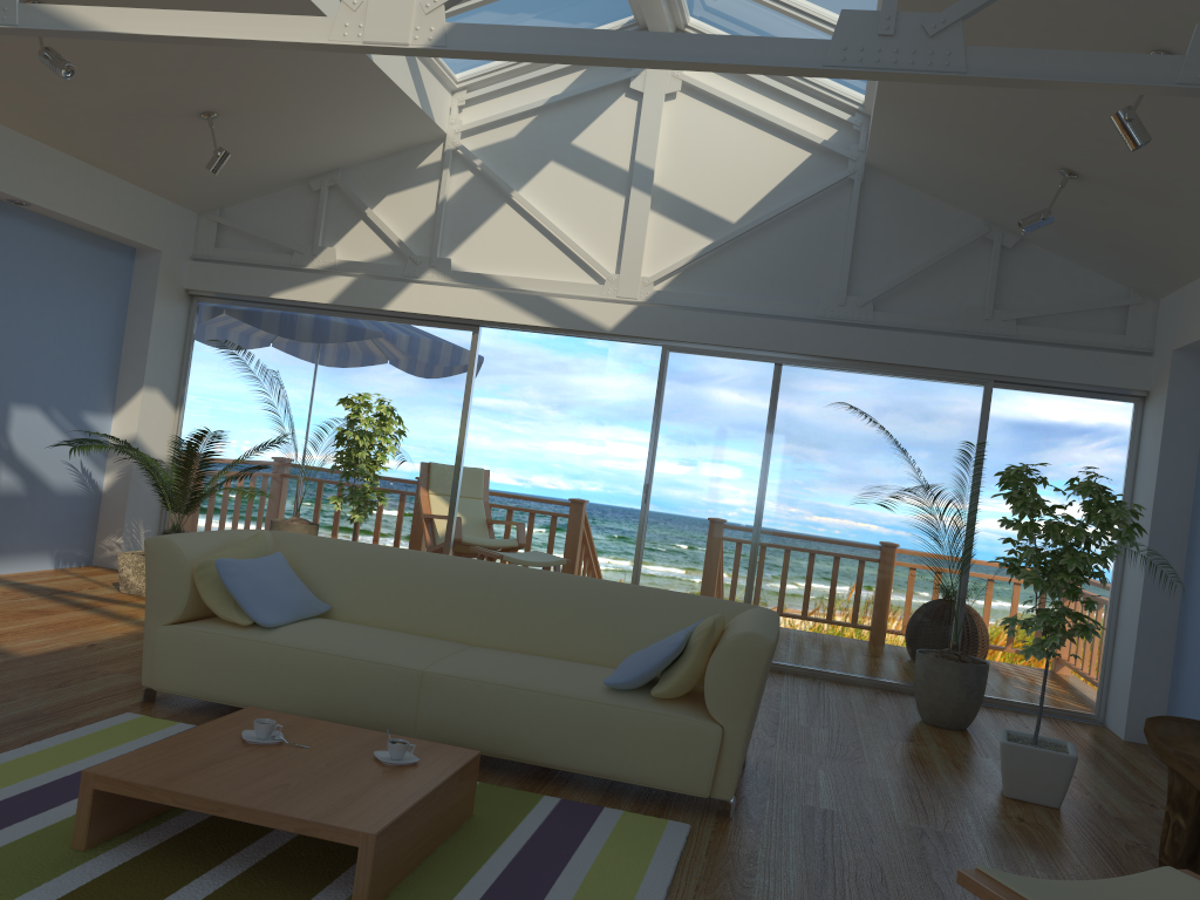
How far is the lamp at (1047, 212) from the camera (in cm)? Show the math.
Endpoints: (1074, 172), (1023, 235)
Real size: about 40.5 cm
Size in pixels = sqrt((1074 - 1023)^2 + (235 - 172)^2) = 81 px
Focal length: about 1040 px
Depth = focal length * real size / size in pixels = 1040 * 40.5 / 81 = 520.0 cm
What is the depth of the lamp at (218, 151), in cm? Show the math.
Endpoints: (212, 111), (218, 174)
Real size: about 37.1 cm
Size in pixels = sqrt((218 - 212)^2 + (174 - 111)^2) = 63 px
Depth = focal length * real size / size in pixels = 1040 * 37.1 / 63 = 612.4 cm
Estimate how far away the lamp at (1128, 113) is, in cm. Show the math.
Endpoints: (1155, 49), (1131, 152)
Real size: about 38.5 cm
Size in pixels = sqrt((1155 - 1131)^2 + (152 - 49)^2) = 106 px
Depth = focal length * real size / size in pixels = 1040 * 38.5 / 106 = 377.7 cm
